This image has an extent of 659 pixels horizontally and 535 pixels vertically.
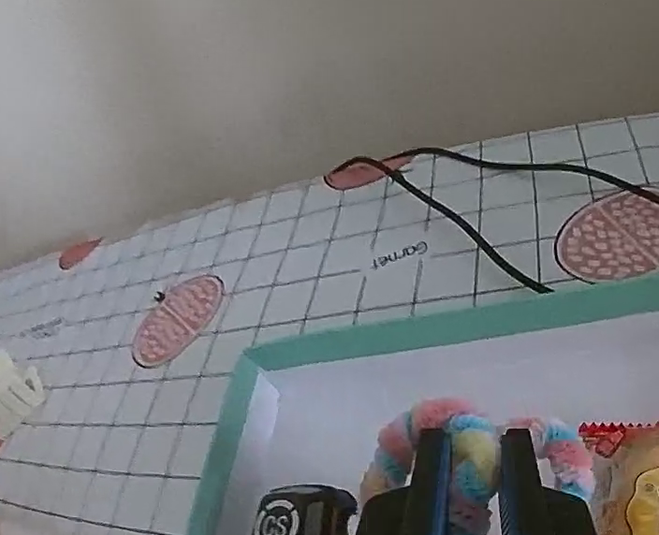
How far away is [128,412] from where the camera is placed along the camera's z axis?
313 mm

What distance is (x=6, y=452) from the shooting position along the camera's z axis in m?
0.346

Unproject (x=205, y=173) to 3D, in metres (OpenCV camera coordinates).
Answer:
(-0.113, -0.082, 0.502)

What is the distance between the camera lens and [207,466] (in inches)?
8.67

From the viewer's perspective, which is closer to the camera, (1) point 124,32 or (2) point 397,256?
(2) point 397,256

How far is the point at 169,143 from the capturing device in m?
0.487

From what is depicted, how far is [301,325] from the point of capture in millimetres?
296

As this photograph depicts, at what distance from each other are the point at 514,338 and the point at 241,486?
129 mm

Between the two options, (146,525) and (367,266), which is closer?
(146,525)

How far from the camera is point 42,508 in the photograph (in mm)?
289

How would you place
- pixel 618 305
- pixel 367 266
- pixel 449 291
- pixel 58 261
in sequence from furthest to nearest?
pixel 58 261, pixel 367 266, pixel 449 291, pixel 618 305

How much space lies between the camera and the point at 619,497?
13.8 cm

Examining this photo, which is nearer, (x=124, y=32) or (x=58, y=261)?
(x=124, y=32)

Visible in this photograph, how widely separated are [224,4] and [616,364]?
0.361m

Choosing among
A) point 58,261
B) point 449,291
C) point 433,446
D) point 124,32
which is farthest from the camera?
point 58,261

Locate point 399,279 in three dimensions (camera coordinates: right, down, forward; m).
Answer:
(0.035, 0.006, 0.289)

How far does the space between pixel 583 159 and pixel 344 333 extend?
16.6cm

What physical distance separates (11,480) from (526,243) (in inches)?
13.84

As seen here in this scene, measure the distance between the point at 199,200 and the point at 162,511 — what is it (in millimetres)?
326

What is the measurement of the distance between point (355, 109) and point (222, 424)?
0.923ft

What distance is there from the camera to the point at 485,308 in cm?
21.7

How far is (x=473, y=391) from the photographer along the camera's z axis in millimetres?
213

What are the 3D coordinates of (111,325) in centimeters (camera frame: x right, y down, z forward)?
(-15.7, 4.0, 38.8)
